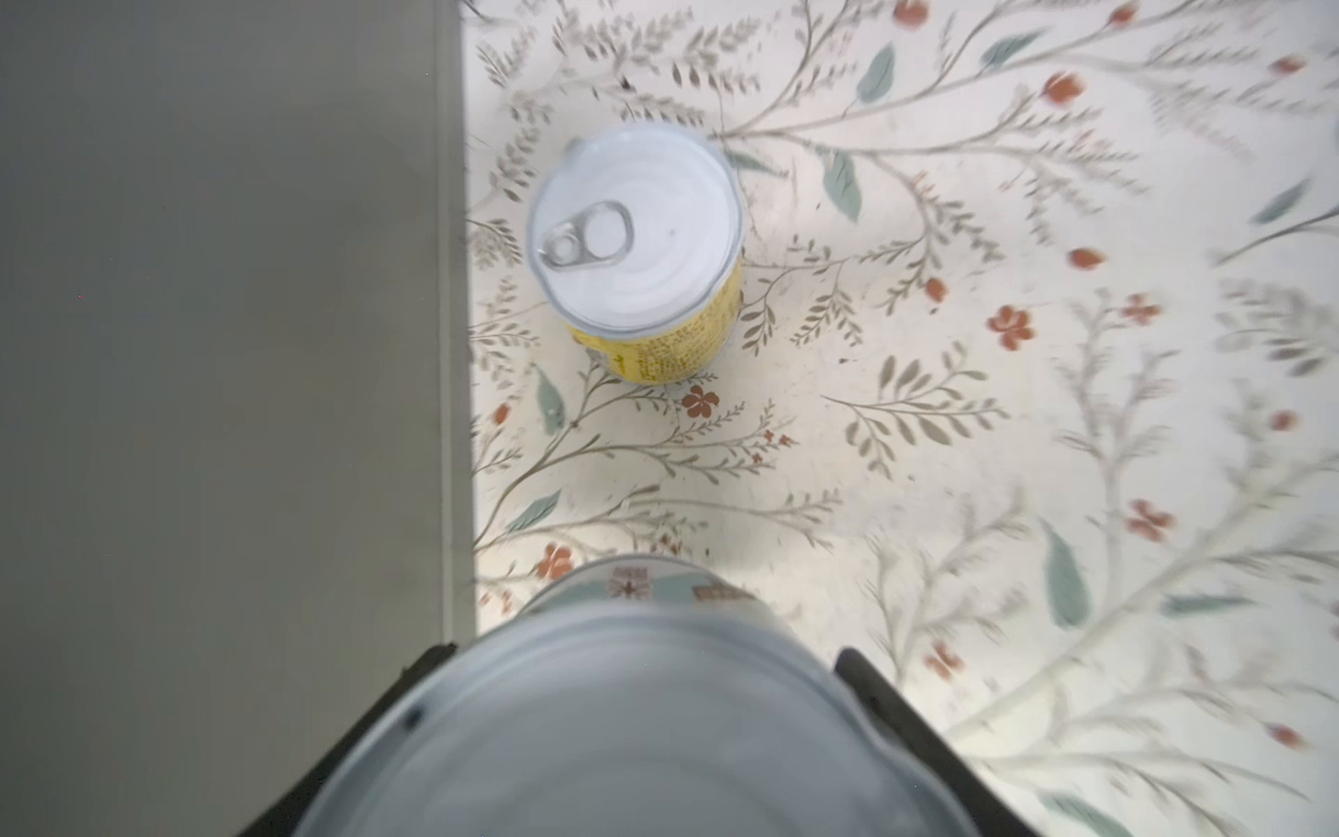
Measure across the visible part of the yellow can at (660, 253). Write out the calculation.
True size ≈ 7.2 cm
Endpoints: (528, 250), (738, 256)
Size in pixels = sqrt((738 - 528)^2 + (256 - 250)^2) = 210 px
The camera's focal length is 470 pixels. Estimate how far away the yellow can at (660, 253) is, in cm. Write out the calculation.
Depth = focal length * true size / size in pixels = 470 * 7.2 / 210 = 16.1 cm
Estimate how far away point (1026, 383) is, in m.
0.18
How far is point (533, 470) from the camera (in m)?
0.21
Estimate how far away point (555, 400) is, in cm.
21.6
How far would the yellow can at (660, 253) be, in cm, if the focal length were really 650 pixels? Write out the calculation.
Depth = focal length * true size / size in pixels = 650 * 7.2 / 210 = 22.3 cm
